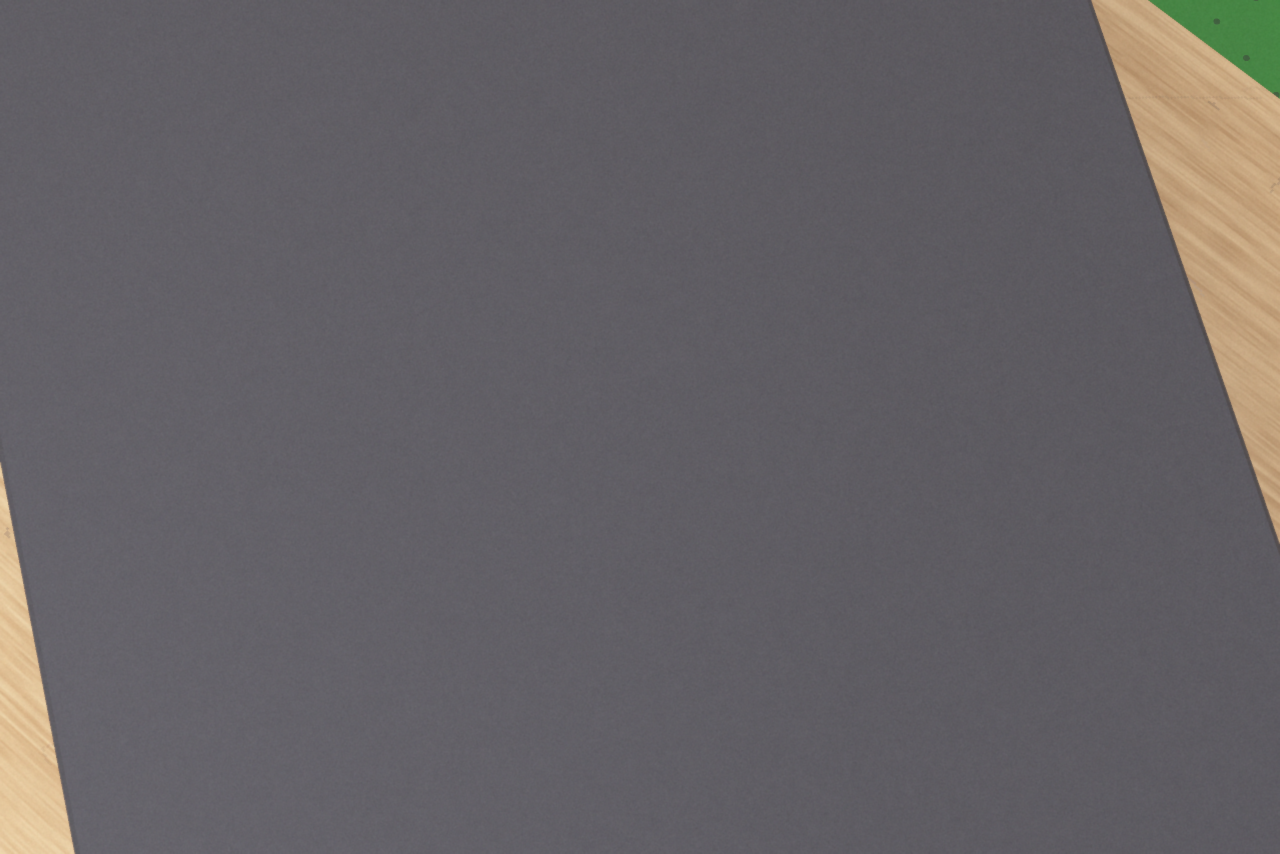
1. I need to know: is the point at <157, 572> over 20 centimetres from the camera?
yes
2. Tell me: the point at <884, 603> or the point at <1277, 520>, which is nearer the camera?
point at <884, 603>
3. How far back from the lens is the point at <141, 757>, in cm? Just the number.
39.0
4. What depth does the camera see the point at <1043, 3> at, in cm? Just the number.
43.1
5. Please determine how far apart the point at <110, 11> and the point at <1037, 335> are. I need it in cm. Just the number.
13.6
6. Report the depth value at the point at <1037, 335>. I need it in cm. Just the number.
41.2
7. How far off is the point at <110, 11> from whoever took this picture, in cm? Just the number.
42.9
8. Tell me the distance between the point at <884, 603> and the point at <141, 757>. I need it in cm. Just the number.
9.7
